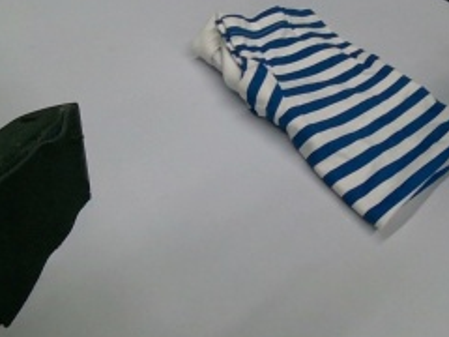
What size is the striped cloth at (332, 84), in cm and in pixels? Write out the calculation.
True span ≈ 20.6 cm
Edges: (261, 13), (430, 182)
Span in the image = √((430 − 261)² + (182 − 13)²) = 239 px
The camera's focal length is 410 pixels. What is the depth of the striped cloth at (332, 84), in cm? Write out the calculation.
Depth = focal length × true span / span in the image = 410 × 20.6 / 239 = 35.3 cm
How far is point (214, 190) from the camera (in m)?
0.273
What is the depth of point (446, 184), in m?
0.309
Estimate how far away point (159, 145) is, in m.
0.292
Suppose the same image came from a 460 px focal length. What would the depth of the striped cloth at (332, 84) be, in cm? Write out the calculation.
Depth = focal length × true span / span in the image = 460 × 20.6 / 239 = 39.6 cm
